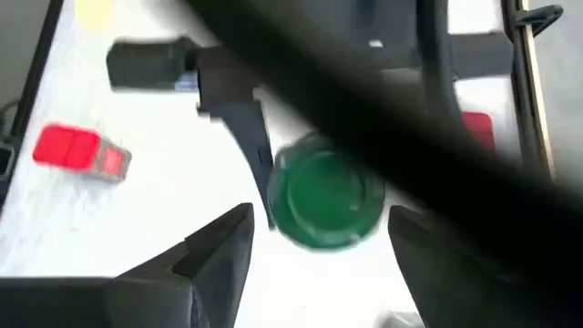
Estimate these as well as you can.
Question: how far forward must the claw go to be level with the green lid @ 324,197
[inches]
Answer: 0.2 in

